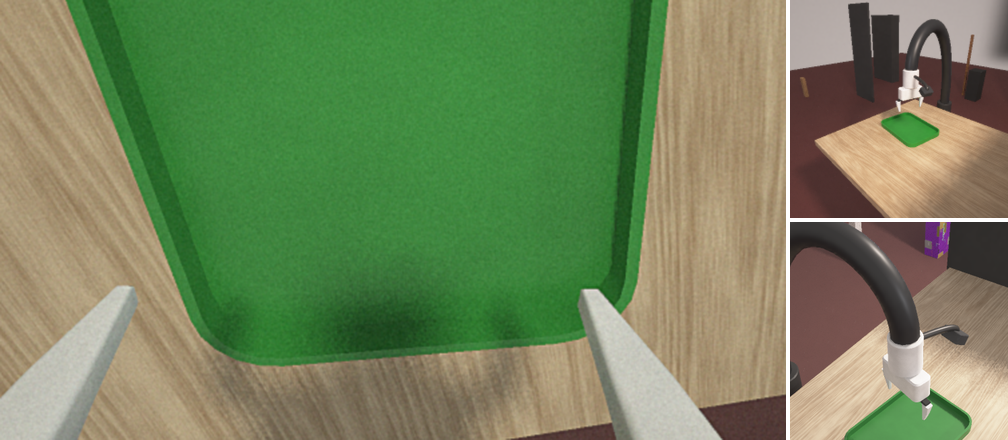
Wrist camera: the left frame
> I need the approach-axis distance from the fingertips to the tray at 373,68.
102 mm.
